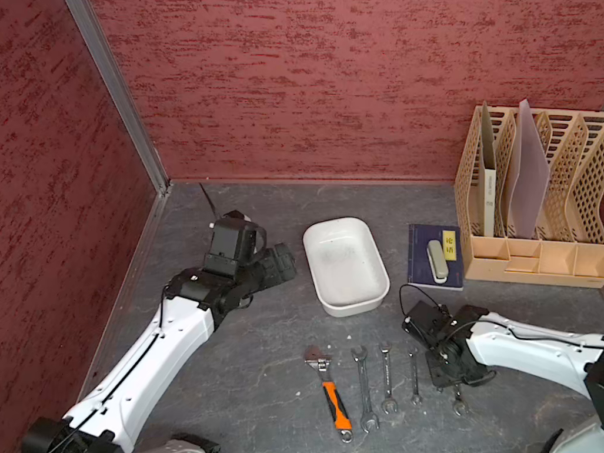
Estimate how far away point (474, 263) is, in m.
0.971
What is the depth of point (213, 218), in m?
0.620
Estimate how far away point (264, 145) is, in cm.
116.5
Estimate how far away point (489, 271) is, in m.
0.994
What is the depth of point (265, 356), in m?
0.907
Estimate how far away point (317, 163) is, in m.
1.219
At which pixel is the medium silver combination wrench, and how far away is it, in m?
(389, 405), 0.842 m
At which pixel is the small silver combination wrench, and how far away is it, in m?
(416, 396), 0.860 m
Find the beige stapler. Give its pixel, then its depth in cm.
(434, 253), 103.5 cm
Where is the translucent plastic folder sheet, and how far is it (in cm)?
(529, 190), 97.5 cm
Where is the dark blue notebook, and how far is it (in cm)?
(419, 272), 103.5 cm
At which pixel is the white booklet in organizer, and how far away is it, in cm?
(491, 175), 85.8 cm
